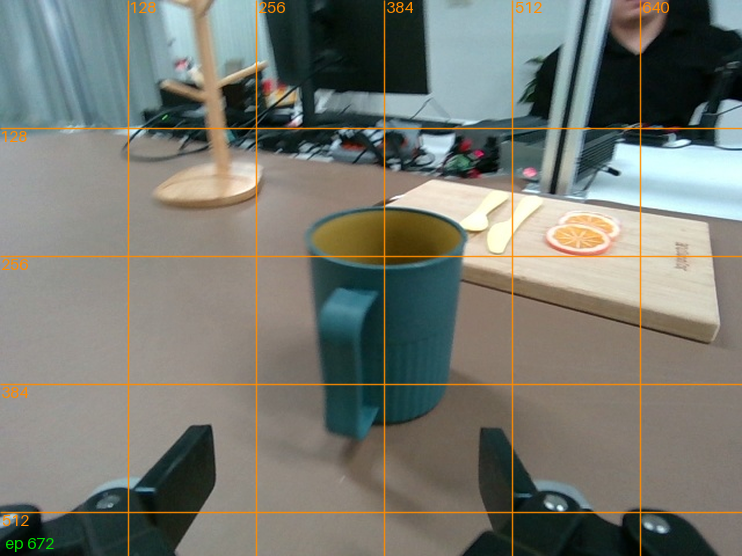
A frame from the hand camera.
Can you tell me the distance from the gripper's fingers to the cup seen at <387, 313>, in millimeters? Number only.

64

